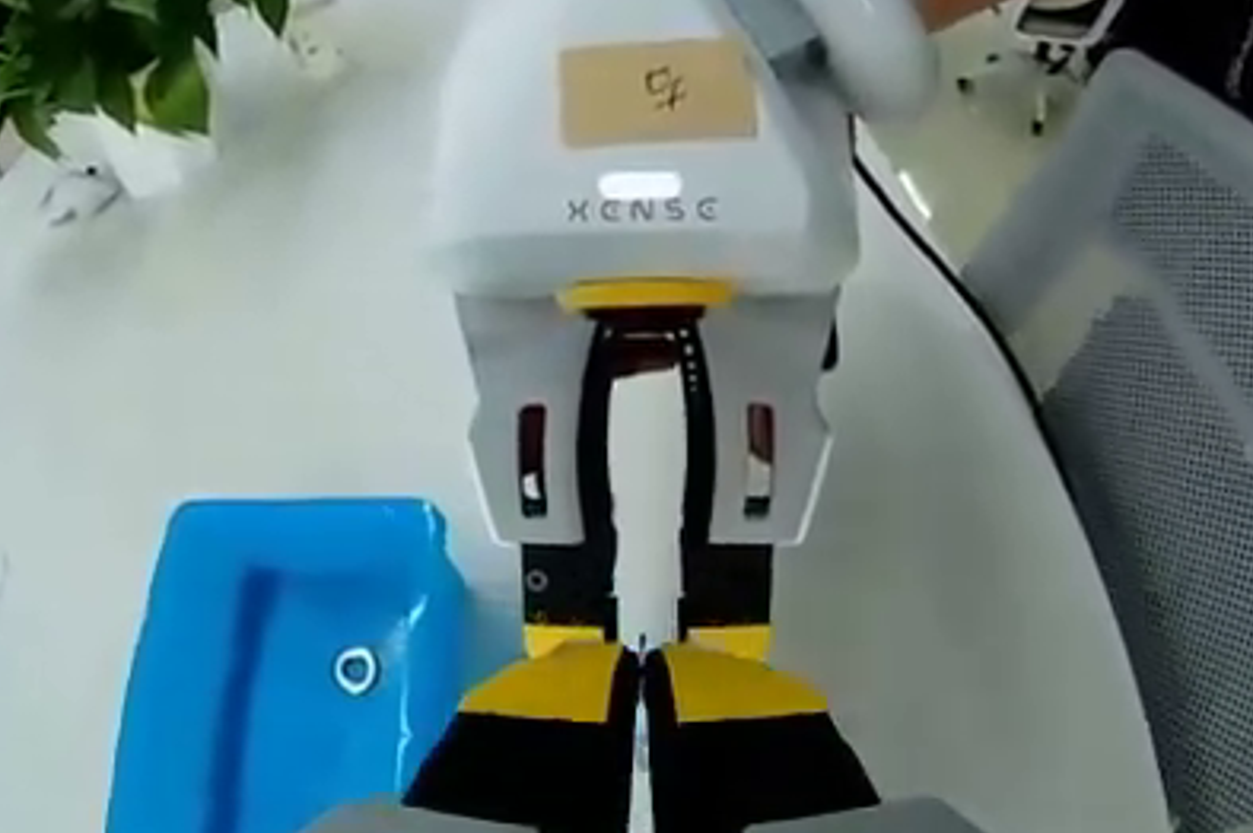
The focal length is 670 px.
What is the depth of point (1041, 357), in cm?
32.2
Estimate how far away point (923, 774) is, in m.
0.182
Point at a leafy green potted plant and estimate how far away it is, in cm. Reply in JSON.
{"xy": [96, 36], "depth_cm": 35.1}
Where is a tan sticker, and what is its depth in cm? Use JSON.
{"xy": [628, 93], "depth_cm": 8.2}
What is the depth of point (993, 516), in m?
0.249
